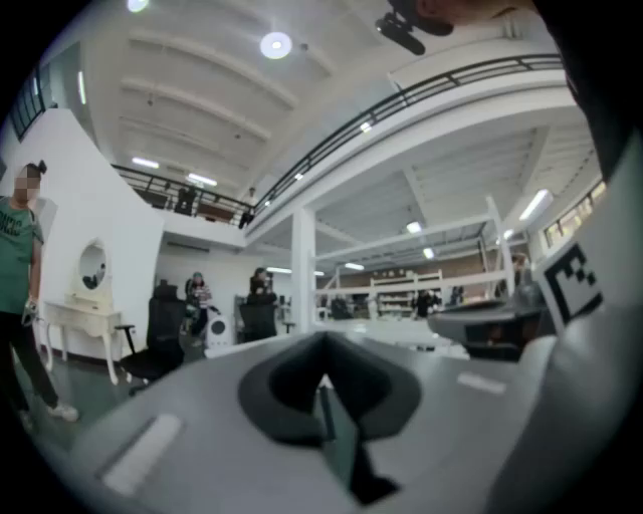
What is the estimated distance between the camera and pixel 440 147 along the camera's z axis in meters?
1.044

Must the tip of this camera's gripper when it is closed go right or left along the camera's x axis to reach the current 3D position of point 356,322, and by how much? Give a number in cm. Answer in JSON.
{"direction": "right", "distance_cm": 40.3}

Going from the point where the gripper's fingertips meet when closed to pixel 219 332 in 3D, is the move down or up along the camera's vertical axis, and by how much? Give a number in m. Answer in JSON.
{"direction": "down", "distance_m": 0.787}

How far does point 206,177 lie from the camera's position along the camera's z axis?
5.017m

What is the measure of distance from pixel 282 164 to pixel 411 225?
4269mm

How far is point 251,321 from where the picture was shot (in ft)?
5.805

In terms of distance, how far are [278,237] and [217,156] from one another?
430.0cm

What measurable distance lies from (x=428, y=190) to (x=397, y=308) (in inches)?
195.12

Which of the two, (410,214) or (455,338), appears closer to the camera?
(455,338)

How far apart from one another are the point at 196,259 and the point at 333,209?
3966 mm

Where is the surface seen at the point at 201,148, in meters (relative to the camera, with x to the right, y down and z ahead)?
(-4.310, -3.921, 3.805)

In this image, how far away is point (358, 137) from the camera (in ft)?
4.739

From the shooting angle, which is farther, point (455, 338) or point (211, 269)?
point (211, 269)

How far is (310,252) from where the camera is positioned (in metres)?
2.020

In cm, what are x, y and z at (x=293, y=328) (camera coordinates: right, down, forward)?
(-36.8, 89.6, 180.1)

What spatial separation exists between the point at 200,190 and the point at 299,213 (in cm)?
314.4

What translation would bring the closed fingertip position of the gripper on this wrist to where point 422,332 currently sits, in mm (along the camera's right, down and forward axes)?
(814, 565, 940)

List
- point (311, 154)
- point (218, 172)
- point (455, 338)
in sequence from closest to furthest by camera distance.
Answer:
point (455, 338) → point (311, 154) → point (218, 172)

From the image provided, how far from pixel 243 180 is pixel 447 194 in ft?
22.562

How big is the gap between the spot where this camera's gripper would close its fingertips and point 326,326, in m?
1.679

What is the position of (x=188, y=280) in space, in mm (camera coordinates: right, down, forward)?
(-3291, 549, 2980)

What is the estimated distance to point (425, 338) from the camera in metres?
0.934

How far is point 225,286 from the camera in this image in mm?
4069

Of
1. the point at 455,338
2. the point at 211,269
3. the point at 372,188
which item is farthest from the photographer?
the point at 211,269

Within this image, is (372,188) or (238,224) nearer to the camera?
(372,188)

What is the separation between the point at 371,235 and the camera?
3915 millimetres

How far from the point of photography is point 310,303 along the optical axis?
6.128 feet
